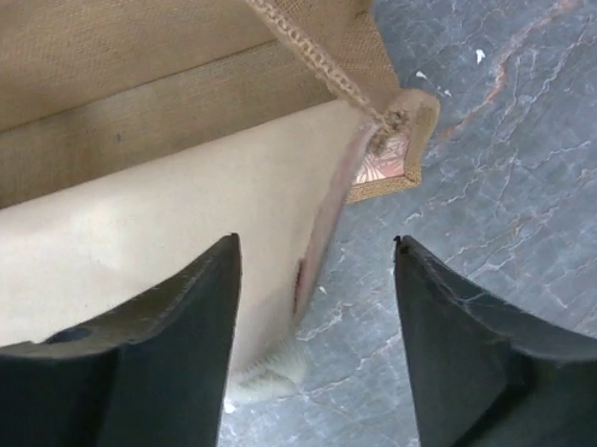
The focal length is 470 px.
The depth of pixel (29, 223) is 20.8 cm.
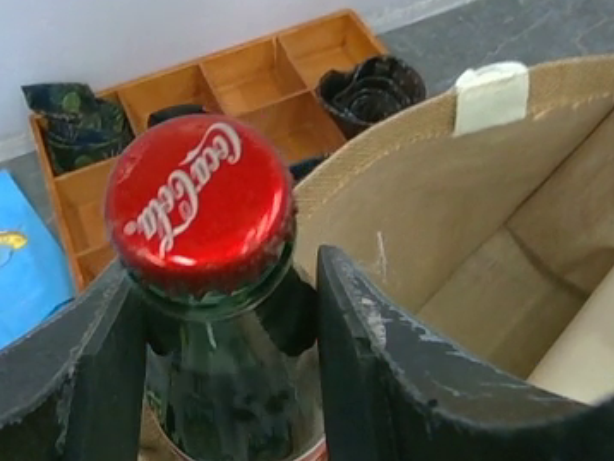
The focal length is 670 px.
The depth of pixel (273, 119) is 62.8 cm.
